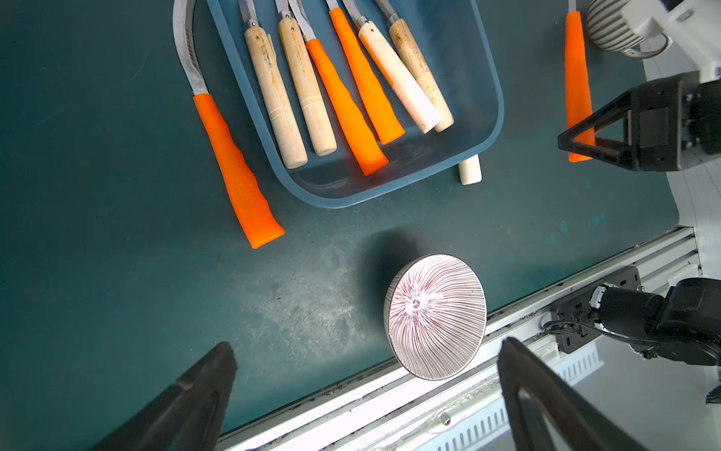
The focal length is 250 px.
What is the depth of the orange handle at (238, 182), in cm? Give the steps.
True span ~ 14.5 cm
Opposite edges: (194, 96), (269, 241)
Apparent span = sqrt((269 - 194)**2 + (241 - 96)**2) = 163 px
Distance = focal length * true span / apparent span = 250 * 14.5 / 163 = 22.2 cm
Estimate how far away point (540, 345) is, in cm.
35.0
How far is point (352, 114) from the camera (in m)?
0.266
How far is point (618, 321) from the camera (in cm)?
34.4
